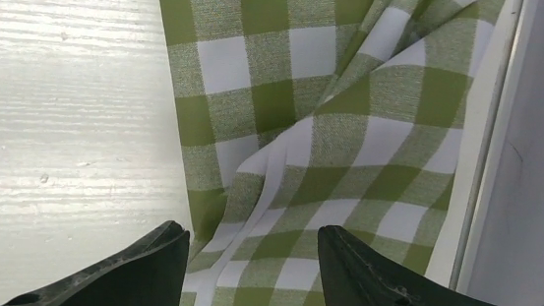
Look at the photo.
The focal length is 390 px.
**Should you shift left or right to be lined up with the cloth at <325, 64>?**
Right.

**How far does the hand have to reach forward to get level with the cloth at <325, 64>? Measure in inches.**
3.8in.

